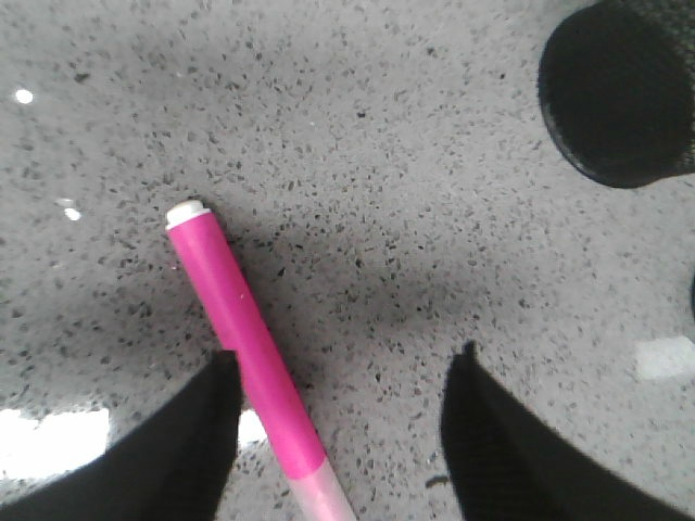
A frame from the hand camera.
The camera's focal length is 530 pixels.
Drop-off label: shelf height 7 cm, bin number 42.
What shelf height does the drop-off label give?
7 cm
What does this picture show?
A close-up view from a gripper's camera shows a bright pink stick-like object lying on a speckled grey surface, with dark fingertips at the bottom edge and a black object at the upper right.
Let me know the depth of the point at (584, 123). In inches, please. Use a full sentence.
Seen from the camera, the point at (584, 123) lies at a depth of 8.6 in.
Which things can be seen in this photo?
A pink stick with a white tip, two dark gripper fingertips, a black round-ended object and a speckled grey surface.
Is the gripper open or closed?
The gripper is open, with a clear gap between its two fingertips.
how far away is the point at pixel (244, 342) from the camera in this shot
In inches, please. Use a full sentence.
The camera's distance to the point at pixel (244, 342) comes out to 7.0 in.
